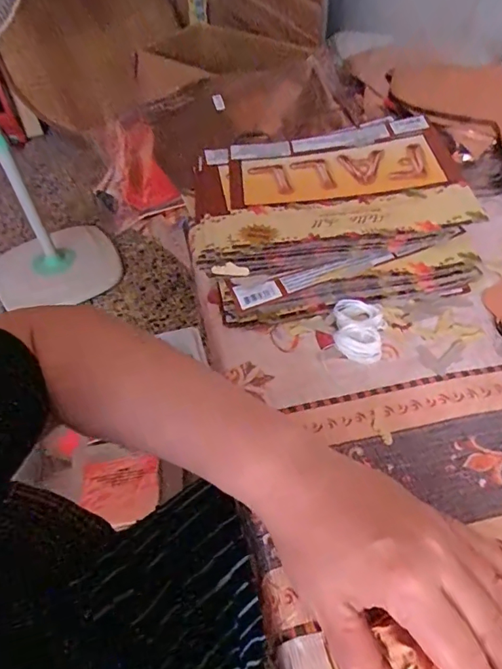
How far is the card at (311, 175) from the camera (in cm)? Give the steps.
Opposite edges: (193, 191), (446, 146)
Actual size ≈ 23.3 cm
Size in pixels = sqrt((446 - 193)^2 + (191 - 146)^2) = 257 px
Focal length ≈ 470 px
Distance from the camera = focal length * actual size / size in pixels = 470 * 23.3 / 257 = 42.6 cm
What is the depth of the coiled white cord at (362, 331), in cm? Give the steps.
Opposite edges: (359, 300), (359, 363)
Actual size ≈ 4.7 cm
Size in pixels = 363 - 300 = 63 px
Distance from the camera = focal length * actual size / size in pixels = 470 * 4.7 / 63 = 35.1 cm
